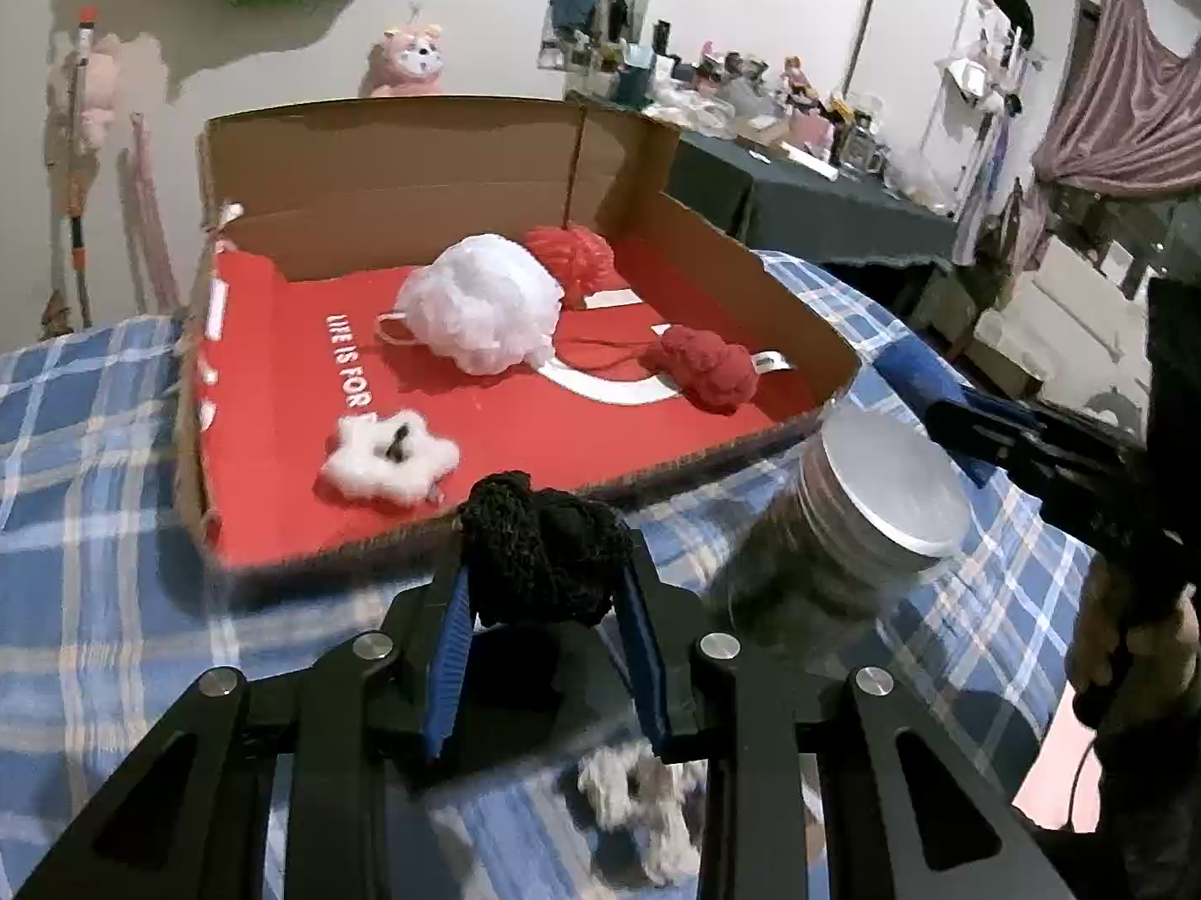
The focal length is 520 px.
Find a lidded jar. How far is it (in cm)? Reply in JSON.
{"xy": [843, 534], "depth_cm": 11.4}
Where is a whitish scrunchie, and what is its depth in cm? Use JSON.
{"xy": [636, 796], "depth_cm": 14.3}
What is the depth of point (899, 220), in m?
1.067
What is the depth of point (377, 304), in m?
0.348
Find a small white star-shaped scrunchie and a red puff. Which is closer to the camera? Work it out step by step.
Small white star-shaped scrunchie: at (389, 458), depth ≈ 24.2 cm
Red puff: at (577, 259), depth ≈ 35.0 cm
Depths: 24.2 < 35.0
Closer to the camera: small white star-shaped scrunchie
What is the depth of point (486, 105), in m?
0.329
